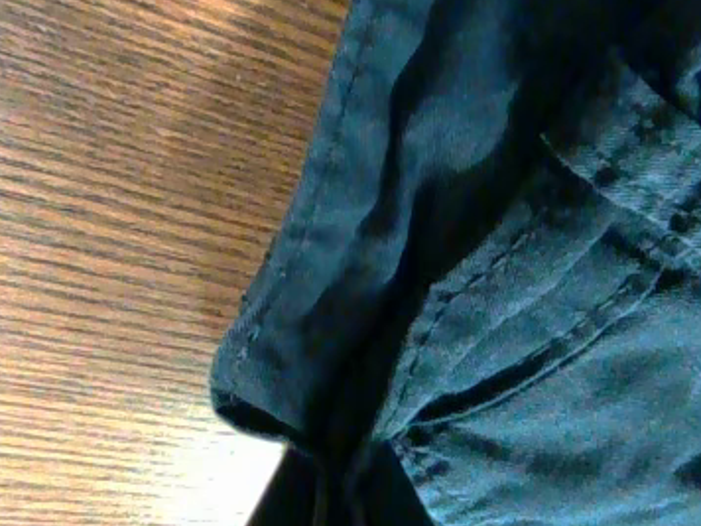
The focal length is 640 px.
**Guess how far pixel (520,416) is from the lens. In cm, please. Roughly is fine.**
10 centimetres

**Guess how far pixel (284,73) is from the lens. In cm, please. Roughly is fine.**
7 centimetres

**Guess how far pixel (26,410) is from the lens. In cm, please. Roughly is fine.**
9 centimetres

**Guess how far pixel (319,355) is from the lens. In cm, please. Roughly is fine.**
9 centimetres

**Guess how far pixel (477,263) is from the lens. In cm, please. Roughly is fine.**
9 centimetres

